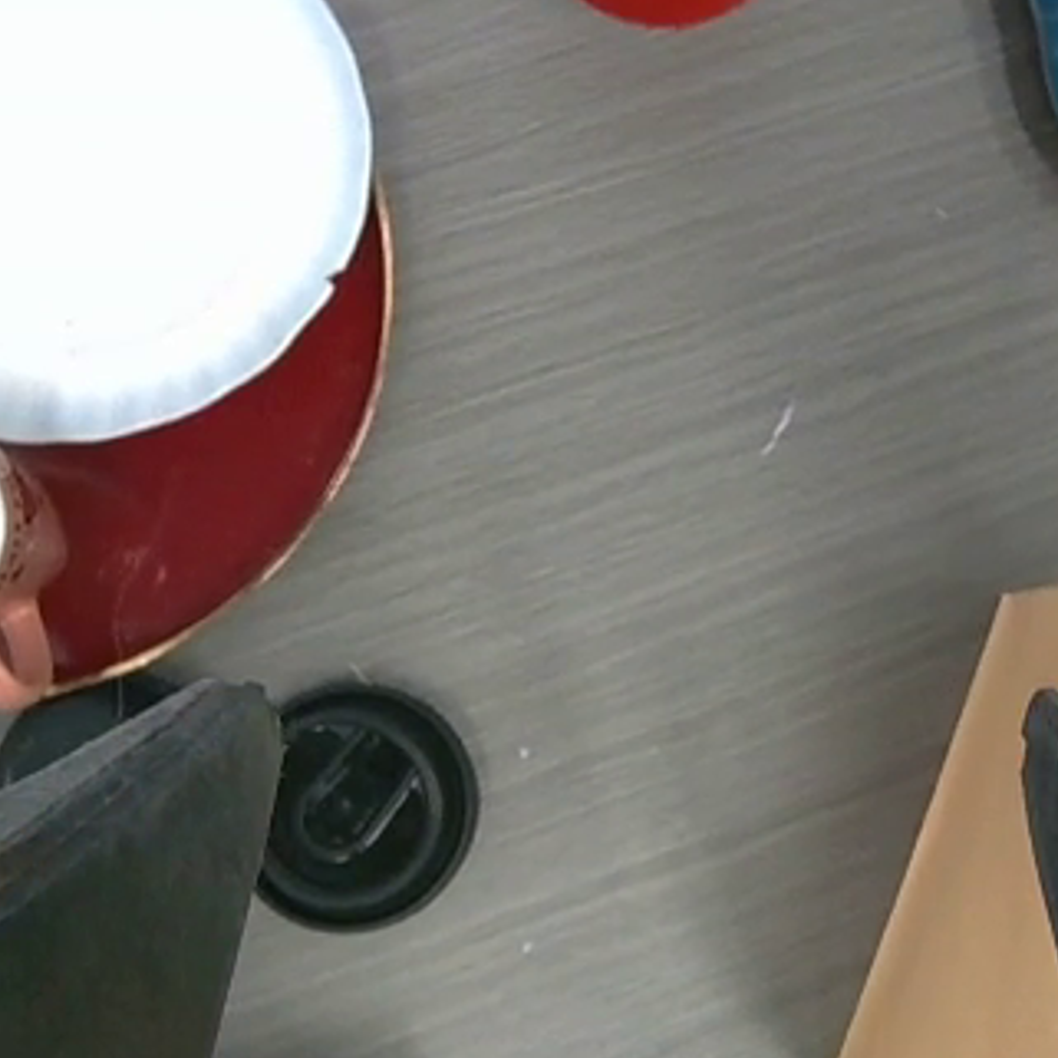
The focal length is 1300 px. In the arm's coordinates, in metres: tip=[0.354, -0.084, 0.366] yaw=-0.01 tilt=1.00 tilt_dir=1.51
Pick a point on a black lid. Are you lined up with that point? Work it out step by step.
Black lid: pixel (377, 792)
Where the gripper would land if lowered straight down: (577, 704)
Error right in the image ~ -0.072 m
Error up in the image ~ -0.031 m
Image right, in the arm's axes = (cos(yaw), sin(yaw)) = (cos(-0.01), sin(-0.01)) = (1.000, -0.010)
Image up, in the arm's axes = (-sin(yaw), cos(yaw)) = (0.010, 1.000)
Move = error right * image right + error up * image up = -0.072 * (1.000, -0.010) + (-0.031) * (0.010, 1.000) = (-0.072, -0.030) m
Goal = tip + move = (0.354, -0.084) + (-0.072, -0.030) = (0.282, -0.114) m
Distance to move = sqrt((-0.072)**2 + (-0.030)**2) = 0.078 m
Lined up (within 0.02 m)? 0.078 >= 0.02, so no
